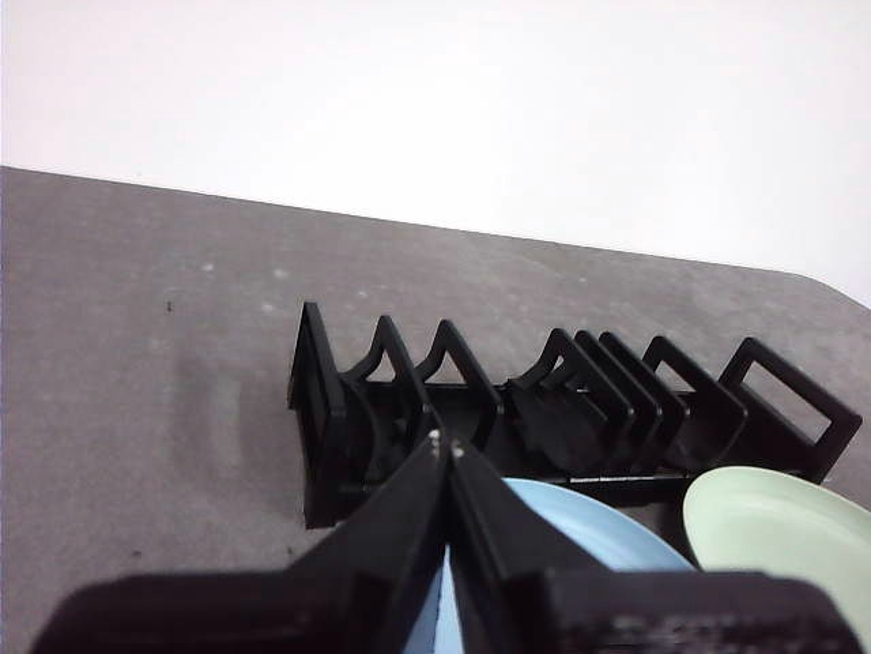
<question>how far in front of the tool tip is the green plate at x=751, y=518, along the approach
[a] 26.2 cm
[b] 7.3 cm
[c] 49.7 cm
[d] 13.8 cm</question>
<answer>[a] 26.2 cm</answer>
<question>For the green plate at x=751, y=518, give the up-or-down offset from the gripper's boresight in the wrist image.
[a] down by 21.0 cm
[b] up by 21.0 cm</question>
<answer>[a] down by 21.0 cm</answer>
<question>State whether the blue plate at x=613, y=537 appears left or right of the gripper.
[a] right
[b] left</question>
<answer>[a] right</answer>
<question>In the eye-in-hand camera, how far vertically is the blue plate at x=613, y=537 from the gripper's approach line?
[a] up by 17.8 cm
[b] down by 17.8 cm</question>
<answer>[b] down by 17.8 cm</answer>
